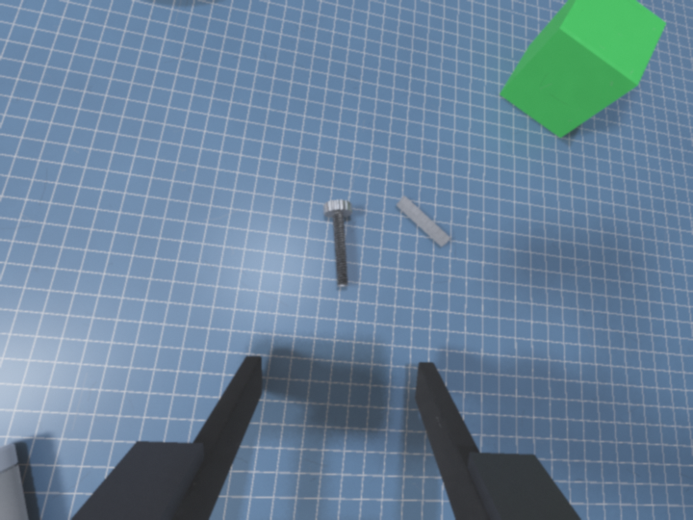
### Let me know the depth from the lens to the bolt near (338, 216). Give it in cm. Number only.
15.4

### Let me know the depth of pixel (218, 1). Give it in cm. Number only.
17.6

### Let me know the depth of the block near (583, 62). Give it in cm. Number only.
15.7

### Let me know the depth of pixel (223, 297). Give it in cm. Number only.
14.7

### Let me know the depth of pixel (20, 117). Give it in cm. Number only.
14.7

